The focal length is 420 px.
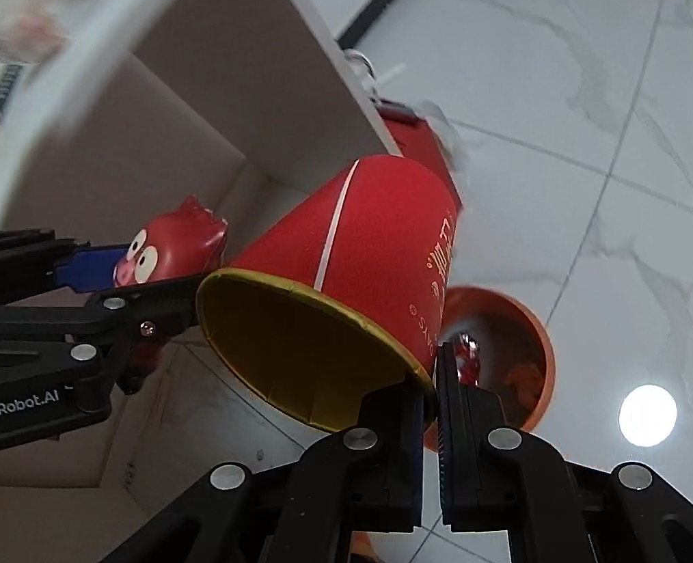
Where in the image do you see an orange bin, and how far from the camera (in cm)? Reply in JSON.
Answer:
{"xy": [514, 341], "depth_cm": 65.6}

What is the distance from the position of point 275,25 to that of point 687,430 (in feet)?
2.782

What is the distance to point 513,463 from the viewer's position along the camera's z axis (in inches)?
2.74

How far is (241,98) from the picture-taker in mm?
558

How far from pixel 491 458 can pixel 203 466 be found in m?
1.045

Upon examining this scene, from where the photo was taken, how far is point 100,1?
0.672ft

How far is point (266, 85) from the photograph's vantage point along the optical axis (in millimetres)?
458

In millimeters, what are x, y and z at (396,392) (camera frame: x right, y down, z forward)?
(11, 26, 96)

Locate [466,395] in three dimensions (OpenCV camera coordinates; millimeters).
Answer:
(27, 27, 93)

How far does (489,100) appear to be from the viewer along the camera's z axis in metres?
0.870

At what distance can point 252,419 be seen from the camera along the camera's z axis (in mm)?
914

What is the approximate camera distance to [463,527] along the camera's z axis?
69 millimetres

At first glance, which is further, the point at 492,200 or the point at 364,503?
the point at 492,200

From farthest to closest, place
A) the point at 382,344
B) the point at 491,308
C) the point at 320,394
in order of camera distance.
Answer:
1. the point at 491,308
2. the point at 320,394
3. the point at 382,344

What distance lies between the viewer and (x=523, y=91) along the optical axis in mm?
840

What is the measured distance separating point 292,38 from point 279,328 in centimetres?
29.3

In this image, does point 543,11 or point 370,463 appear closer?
point 370,463

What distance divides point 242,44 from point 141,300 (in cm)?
36.0
